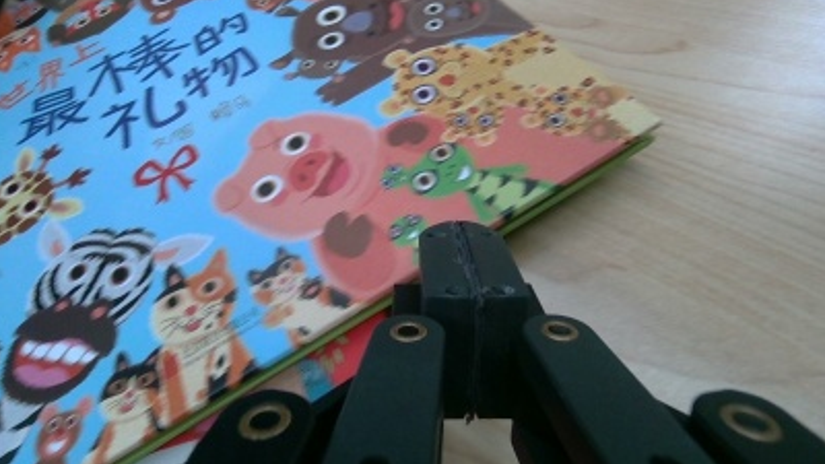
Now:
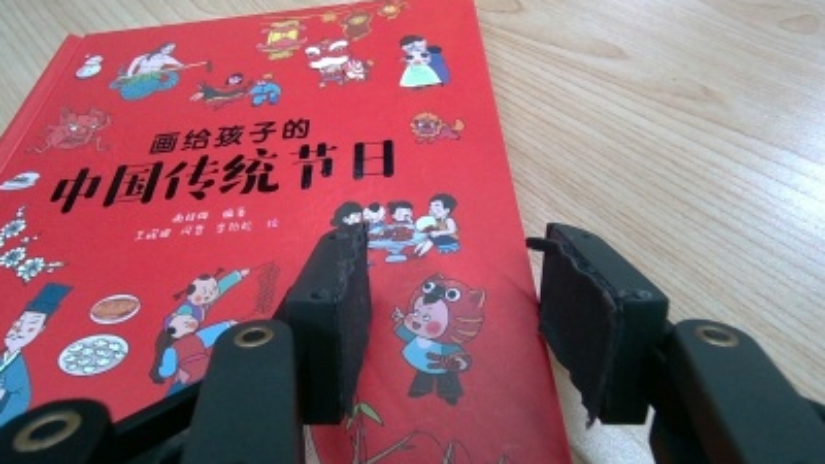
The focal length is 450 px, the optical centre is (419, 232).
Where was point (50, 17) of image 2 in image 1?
out of view
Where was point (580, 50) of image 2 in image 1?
out of view
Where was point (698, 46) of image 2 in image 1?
out of view
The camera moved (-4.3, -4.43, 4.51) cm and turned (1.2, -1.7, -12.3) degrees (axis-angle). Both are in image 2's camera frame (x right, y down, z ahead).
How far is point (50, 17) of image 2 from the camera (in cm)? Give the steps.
Same point in image 1: out of view, so can't triangulate
Depth by eye ≈ 22.6 cm
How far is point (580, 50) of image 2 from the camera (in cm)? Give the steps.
Same point in image 1: out of view, so can't triangulate
Depth by eye ≈ 17.5 cm
